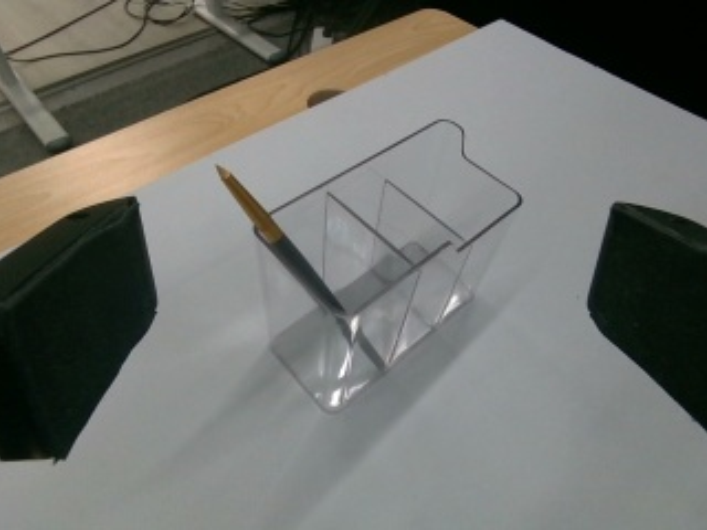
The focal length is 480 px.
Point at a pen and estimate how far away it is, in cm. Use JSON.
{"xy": [281, 246], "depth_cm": 20.6}
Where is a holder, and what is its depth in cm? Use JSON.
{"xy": [414, 266], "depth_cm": 19.4}
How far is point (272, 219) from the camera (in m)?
0.208
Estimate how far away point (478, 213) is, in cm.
26.5
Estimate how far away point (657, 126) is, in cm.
43.8
